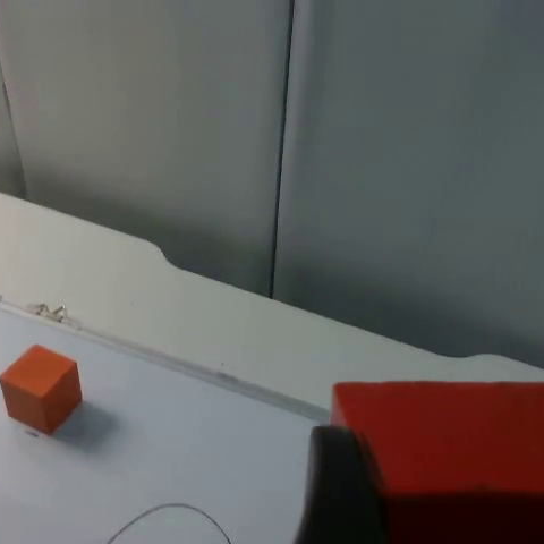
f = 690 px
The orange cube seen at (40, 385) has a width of 76mm.
